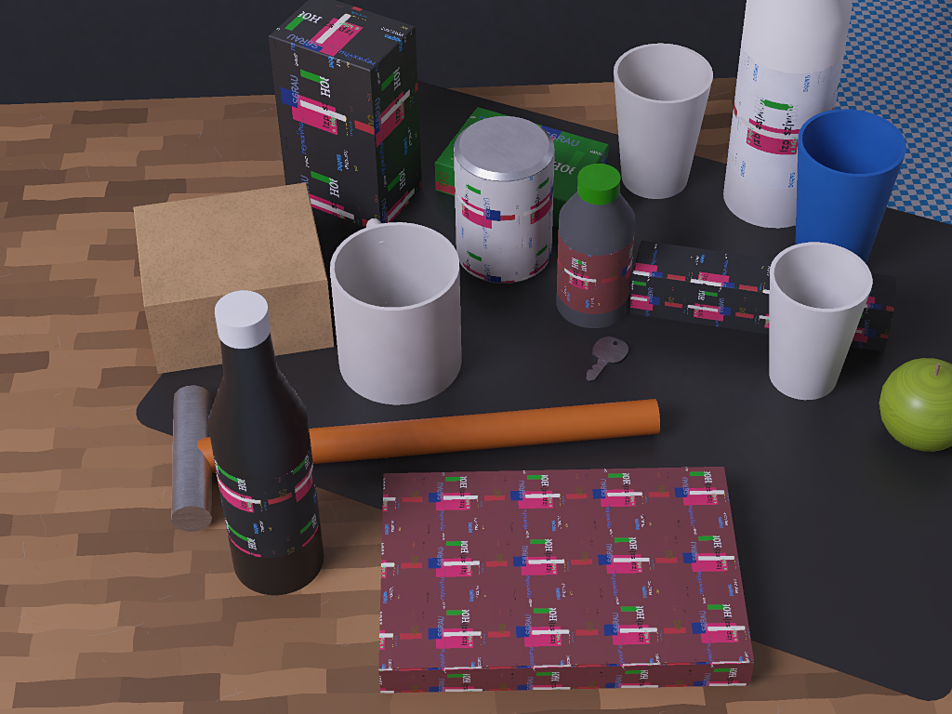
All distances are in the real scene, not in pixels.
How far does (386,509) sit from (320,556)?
2.09 inches

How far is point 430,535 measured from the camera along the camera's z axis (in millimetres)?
1131

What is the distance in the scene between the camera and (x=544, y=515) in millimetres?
1141

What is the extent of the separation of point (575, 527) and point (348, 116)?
37.3 centimetres

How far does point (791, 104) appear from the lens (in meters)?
1.285

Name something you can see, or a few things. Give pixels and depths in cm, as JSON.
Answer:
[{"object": "cup", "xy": [659, 124], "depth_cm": 133.2}, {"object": "mug", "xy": [402, 337], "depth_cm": 119.6}]

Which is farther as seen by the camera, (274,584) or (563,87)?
(563,87)

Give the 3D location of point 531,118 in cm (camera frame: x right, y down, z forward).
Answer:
(4.7, -20.2, 147.2)

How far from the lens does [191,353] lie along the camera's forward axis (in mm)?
1260

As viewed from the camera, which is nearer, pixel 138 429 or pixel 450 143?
pixel 138 429

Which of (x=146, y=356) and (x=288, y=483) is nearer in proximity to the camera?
(x=288, y=483)

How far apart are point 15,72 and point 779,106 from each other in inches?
30.71

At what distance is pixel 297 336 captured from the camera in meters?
1.269

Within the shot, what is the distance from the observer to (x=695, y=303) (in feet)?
4.211

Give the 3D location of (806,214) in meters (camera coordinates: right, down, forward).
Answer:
(0.246, -0.106, 1.292)

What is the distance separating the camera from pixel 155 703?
3.522ft

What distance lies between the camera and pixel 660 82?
138.7 centimetres

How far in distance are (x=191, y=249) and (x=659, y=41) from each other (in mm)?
619
